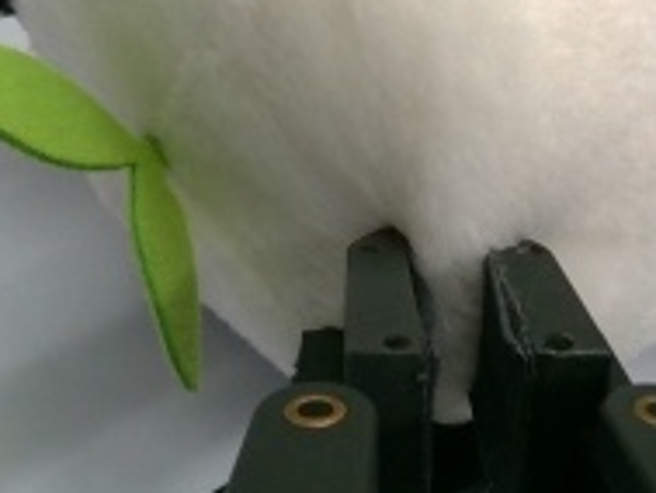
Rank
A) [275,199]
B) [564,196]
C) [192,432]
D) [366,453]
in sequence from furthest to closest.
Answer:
[192,432]
[275,199]
[564,196]
[366,453]

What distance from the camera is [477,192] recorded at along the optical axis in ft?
0.30

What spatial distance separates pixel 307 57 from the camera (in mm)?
115

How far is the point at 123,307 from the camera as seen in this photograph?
0.17m

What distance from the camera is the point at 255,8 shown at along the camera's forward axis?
0.12 metres

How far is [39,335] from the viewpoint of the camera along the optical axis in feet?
0.51

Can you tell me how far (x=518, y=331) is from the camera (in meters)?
0.08

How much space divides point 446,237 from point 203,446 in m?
0.09

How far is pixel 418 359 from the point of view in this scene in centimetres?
7.4

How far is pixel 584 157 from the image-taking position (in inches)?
3.75

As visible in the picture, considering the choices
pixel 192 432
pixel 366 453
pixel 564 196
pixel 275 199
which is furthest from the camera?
pixel 192 432

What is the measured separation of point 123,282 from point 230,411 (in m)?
0.04

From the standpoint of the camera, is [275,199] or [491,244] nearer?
[491,244]

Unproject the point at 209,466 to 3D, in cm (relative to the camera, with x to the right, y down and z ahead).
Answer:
(-2.4, 4.5, 15.6)

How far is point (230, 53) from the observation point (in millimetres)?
121

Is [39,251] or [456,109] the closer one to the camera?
[456,109]

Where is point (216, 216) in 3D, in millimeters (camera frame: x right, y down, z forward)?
(-18, -5, 127)

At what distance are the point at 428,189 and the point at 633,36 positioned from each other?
40mm

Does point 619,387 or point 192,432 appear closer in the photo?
point 619,387

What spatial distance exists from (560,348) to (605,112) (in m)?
0.05

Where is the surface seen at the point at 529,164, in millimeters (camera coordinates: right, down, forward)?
(25, -10, 92)
